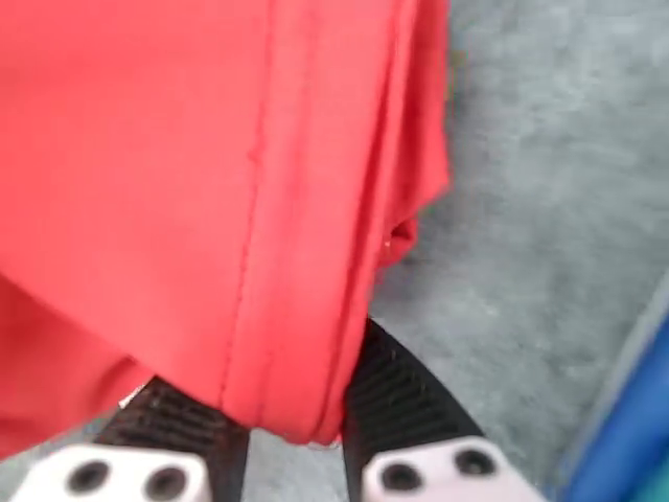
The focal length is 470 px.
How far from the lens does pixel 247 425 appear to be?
94mm

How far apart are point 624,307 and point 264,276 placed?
122 millimetres

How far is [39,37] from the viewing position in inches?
4.21

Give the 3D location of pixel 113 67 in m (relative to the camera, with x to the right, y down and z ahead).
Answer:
(-0.048, -0.039, 0.105)

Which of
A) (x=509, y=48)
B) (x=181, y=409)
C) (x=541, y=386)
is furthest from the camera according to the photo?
(x=541, y=386)

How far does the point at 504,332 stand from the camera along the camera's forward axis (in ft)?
0.52

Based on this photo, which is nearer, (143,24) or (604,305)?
(143,24)

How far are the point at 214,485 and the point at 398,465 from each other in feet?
0.10

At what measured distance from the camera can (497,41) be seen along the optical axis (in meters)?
0.12

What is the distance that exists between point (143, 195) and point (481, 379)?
0.12m

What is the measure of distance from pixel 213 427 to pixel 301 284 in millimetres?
30

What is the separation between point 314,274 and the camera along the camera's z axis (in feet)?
0.30

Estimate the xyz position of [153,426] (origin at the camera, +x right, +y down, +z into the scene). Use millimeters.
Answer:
(-31, 31, 83)

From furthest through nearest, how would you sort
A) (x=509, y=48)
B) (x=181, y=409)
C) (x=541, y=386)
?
(x=541, y=386)
(x=509, y=48)
(x=181, y=409)

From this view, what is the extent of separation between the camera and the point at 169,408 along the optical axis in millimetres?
87

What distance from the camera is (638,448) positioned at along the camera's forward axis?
0.14 meters

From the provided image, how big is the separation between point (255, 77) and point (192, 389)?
6.5cm

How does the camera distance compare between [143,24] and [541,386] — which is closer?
[143,24]

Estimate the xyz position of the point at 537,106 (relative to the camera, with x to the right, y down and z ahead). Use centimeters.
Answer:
(5.6, -3.8, 12.9)

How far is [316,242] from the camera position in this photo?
0.09 metres

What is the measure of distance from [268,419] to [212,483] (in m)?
0.02

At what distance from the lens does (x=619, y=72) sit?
0.12m

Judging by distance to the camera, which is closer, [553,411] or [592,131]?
[592,131]
